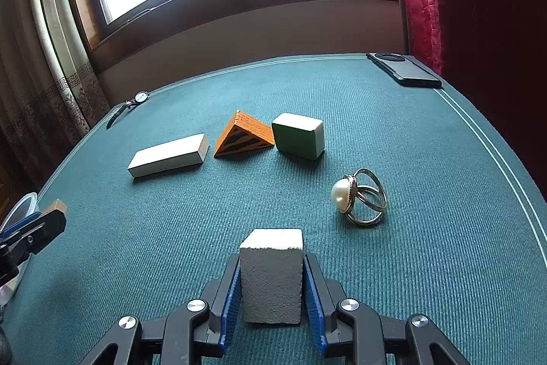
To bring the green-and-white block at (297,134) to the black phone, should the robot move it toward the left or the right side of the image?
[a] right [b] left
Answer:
[a] right
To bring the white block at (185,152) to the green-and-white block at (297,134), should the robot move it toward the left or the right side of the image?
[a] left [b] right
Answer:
[b] right
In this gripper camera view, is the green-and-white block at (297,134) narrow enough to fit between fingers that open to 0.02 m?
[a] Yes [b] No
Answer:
[b] No
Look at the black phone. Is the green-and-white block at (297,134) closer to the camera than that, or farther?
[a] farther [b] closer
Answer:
[b] closer
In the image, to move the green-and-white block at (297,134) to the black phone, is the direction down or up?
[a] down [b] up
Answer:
[b] up
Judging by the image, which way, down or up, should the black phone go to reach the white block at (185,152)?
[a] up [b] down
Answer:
[b] down
